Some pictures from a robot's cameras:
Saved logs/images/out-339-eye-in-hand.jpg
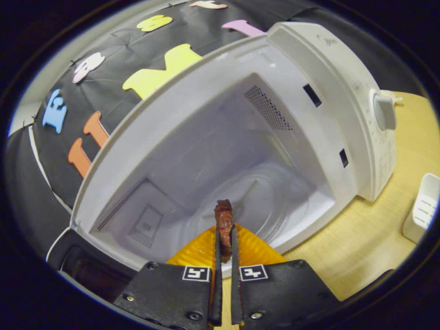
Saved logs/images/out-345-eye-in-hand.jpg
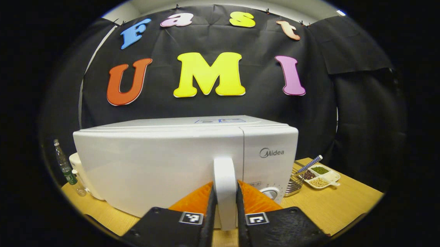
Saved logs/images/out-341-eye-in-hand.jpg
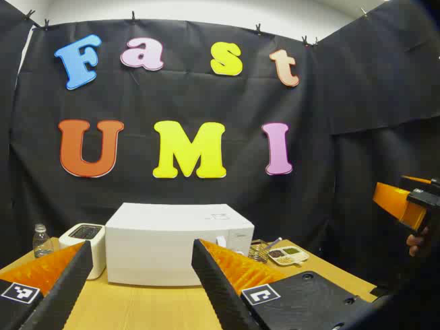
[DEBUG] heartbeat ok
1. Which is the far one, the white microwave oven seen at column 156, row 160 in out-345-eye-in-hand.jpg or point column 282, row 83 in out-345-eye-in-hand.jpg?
Given the white microwave oven seen at column 156, row 160 in out-345-eye-in-hand.jpg and point column 282, row 83 in out-345-eye-in-hand.jpg, the farther one from the lens is point column 282, row 83 in out-345-eye-in-hand.jpg.
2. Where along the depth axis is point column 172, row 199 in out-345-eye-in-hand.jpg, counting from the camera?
Point column 172, row 199 in out-345-eye-in-hand.jpg has a depth from the camera of 12.1cm.
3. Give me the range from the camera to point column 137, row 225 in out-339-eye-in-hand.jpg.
From where the picture was taken, point column 137, row 225 in out-339-eye-in-hand.jpg is about 23.9cm away.
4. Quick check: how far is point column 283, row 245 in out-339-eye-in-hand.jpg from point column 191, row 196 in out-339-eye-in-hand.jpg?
The straight-line distance between point column 283, row 245 in out-339-eye-in-hand.jpg and point column 191, row 196 in out-339-eye-in-hand.jpg is 31.0cm.
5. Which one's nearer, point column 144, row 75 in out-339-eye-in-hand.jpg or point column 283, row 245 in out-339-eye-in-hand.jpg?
Of point column 144, row 75 in out-339-eye-in-hand.jpg and point column 283, row 245 in out-339-eye-in-hand.jpg, the camera is closer to point column 283, row 245 in out-339-eye-in-hand.jpg.
